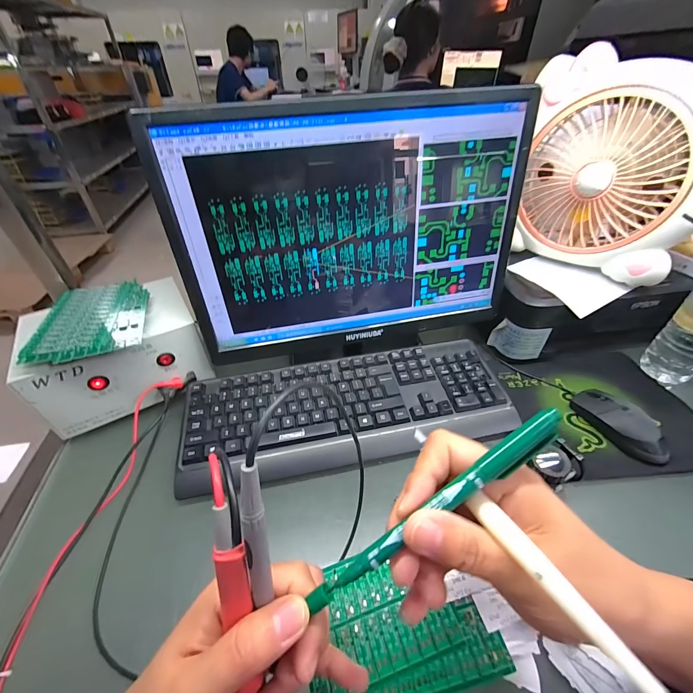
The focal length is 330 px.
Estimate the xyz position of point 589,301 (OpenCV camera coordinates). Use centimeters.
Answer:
(37.8, -6.9, 50.9)

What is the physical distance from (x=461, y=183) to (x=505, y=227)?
95 mm

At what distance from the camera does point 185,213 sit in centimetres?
36.0

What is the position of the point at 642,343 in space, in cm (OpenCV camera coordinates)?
(47.3, -0.6, 52.3)

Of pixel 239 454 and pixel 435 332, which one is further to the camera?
pixel 435 332

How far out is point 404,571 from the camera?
152 millimetres

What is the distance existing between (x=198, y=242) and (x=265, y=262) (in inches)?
3.09

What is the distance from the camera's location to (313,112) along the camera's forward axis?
34.2 centimetres

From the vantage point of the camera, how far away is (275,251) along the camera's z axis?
1.320 feet

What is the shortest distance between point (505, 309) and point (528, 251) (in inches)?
4.96

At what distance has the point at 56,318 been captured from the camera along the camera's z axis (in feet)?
1.358

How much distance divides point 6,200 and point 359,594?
59.0 centimetres

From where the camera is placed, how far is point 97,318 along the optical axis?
411mm

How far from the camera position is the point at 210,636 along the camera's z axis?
15.2 centimetres

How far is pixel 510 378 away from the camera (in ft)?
1.686

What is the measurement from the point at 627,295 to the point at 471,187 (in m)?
0.289

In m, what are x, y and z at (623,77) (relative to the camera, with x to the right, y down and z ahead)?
(0.343, -0.334, 0.405)

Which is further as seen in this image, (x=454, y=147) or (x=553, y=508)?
(x=454, y=147)

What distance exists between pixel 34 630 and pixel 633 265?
782 millimetres

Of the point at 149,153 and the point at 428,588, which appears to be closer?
the point at 428,588

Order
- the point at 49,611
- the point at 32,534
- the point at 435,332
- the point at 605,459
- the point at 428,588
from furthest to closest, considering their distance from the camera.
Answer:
the point at 435,332
the point at 605,459
the point at 32,534
the point at 49,611
the point at 428,588

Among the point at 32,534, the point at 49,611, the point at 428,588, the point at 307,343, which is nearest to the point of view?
the point at 428,588

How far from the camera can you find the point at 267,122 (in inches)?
13.18
